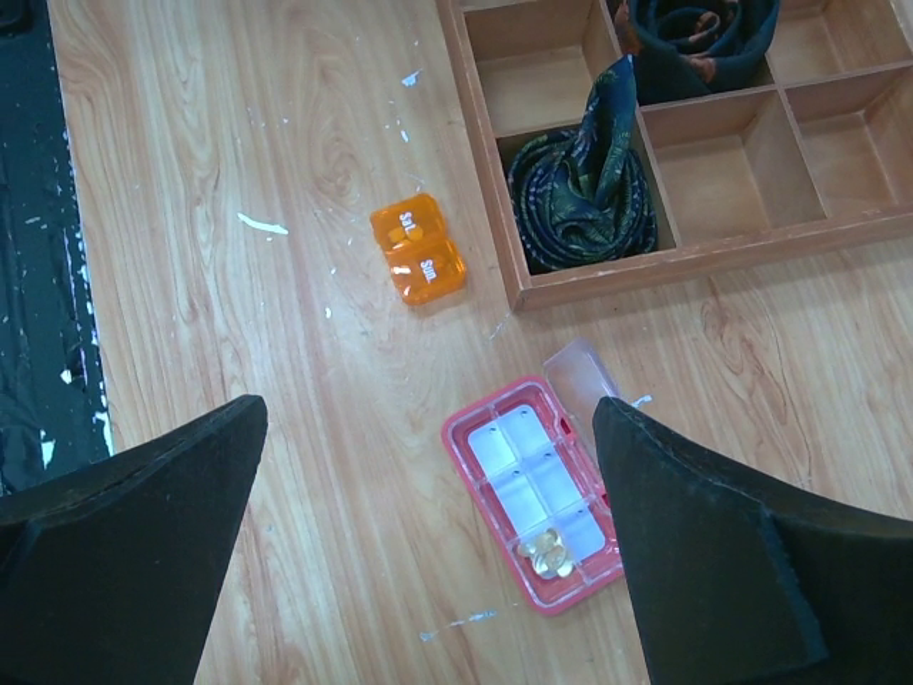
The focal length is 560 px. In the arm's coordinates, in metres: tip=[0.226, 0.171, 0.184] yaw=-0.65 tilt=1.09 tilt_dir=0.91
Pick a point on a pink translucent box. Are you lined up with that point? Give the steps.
Pink translucent box: at (521, 445)
Going straight down, the gripper lands at: (433, 440)
Gap right in the picture ≈ 0.050 m
Gap up in the picture ≈ -0.003 m
Picture right, in the arm's axes = (cos(yaw), sin(yaw)) = (cos(-0.65), sin(-0.65)) = (0.796, -0.605)
Picture up, in the arm's axes = (-sin(yaw), cos(yaw)) = (0.605, 0.796)
Move = gap right * picture right + gap up * picture up = 0.050 * (0.796, -0.605) + (-0.003) * (0.605, 0.796) = (0.038, -0.033) m
Goal = tip + move = (0.226, 0.171) + (0.038, -0.033) = (0.264, 0.138) m
Distance to move = sqrt(0.038^2 + (-0.033)^2) = 0.050 m
Lined up (within 0.02 m)? 0.050 >= 0.02, so no
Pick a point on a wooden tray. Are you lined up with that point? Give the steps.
Wooden tray: at (785, 167)
Going straight down, the gripper lands at: (433, 440)
Gap right in the picture ≈ 0.203 m
Gap up in the picture ≈ 0.153 m
Picture right, in the arm's axes = (cos(yaw), sin(yaw)) = (cos(-0.65), sin(-0.65)) = (0.796, -0.605)
Picture up, in the arm's axes = (-sin(yaw), cos(yaw)) = (0.605, 0.796)
Move = gap right * picture right + gap up * picture up = 0.203 * (0.796, -0.605) + 0.153 * (0.605, 0.796) = (0.254, -0.001) m
Goal = tip + move = (0.226, 0.171) + (0.254, -0.001) = (0.480, 0.170) m
Distance to move = sqrt(0.254^2 + (-0.001)^2) = 0.254 m
Lined up (within 0.02 m)? 0.254 >= 0.02, so no
